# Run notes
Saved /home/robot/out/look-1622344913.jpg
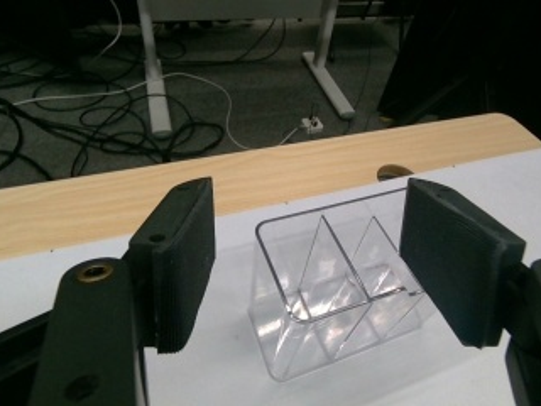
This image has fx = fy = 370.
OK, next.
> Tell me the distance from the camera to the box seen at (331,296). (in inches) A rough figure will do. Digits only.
11
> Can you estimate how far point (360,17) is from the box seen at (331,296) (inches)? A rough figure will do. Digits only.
86
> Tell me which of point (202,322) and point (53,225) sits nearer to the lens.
point (202,322)
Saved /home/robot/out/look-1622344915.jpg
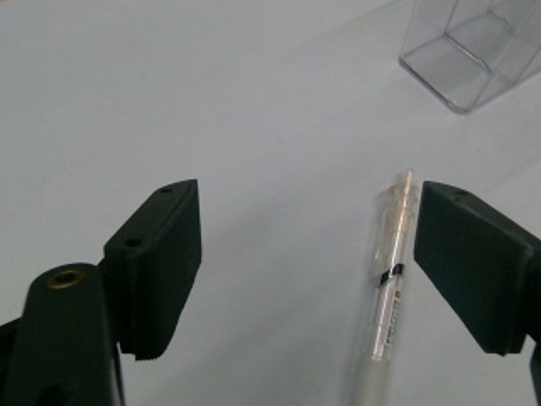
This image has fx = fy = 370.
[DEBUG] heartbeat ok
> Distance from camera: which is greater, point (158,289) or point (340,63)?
point (340,63)
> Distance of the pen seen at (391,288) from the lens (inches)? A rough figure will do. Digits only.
6
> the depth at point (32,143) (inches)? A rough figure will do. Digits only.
9
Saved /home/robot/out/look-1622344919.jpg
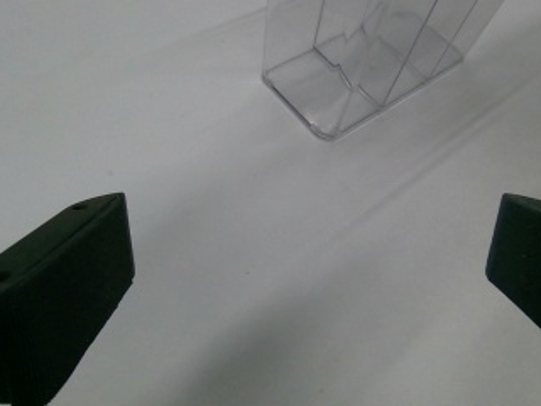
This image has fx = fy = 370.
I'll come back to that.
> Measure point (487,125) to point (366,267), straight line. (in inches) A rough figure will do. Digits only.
5
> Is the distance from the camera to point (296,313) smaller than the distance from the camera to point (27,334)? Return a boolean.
False
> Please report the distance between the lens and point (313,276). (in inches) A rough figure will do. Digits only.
6
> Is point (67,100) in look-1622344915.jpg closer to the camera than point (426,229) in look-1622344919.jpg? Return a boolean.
False
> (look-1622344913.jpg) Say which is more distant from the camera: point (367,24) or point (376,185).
point (367,24)
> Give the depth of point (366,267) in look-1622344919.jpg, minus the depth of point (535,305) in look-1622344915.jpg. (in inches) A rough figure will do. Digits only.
4
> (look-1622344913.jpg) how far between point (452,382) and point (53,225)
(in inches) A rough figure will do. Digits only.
14
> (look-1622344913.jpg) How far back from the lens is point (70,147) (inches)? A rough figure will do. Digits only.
48
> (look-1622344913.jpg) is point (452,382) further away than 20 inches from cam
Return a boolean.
False
